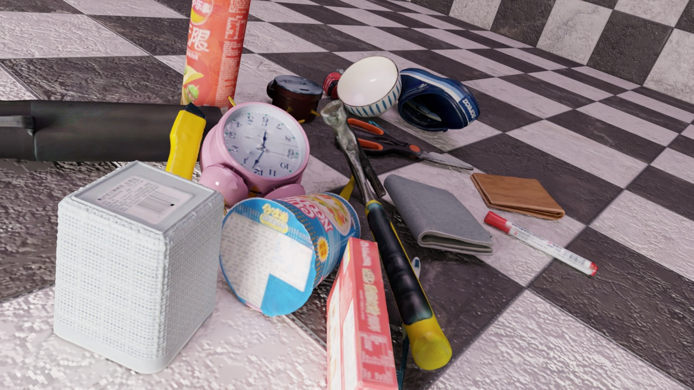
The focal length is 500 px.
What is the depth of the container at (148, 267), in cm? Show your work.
Opposite edges: (137, 160), (137, 372)
Actual size across the view ≈ 15.0 cm
Size in pixels = 372 - 160 = 212 px
Depth = focal length × actual size / size in pixels = 500 × 15.0 / 212 = 35.4 cm
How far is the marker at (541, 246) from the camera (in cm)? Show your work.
Opposite edges: (485, 216), (596, 271)
Actual size across the view ≈ 15.7 cm
Size in pixels = √((596 - 485)² + (271 - 216)²) = 124 px
Depth = focal length × actual size / size in pixels = 500 × 15.7 / 124 = 63.3 cm
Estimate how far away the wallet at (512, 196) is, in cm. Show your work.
Opposite edges: (475, 187), (559, 205)
Actual size across the view ≈ 12.8 cm
Size in pixels = √((559 - 475)² + (205 - 187)²) = 86 px
Depth = focal length × actual size / size in pixels = 500 × 12.8 / 86 = 74.4 cm
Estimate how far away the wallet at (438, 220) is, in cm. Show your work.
Opposite edges: (385, 178), (492, 253)
Actual size across the view ≈ 15.6 cm
Size in pixels = √((492 - 385)² + (253 - 178)²) = 131 px
Depth = focal length × actual size / size in pixels = 500 × 15.6 / 131 = 59.5 cm
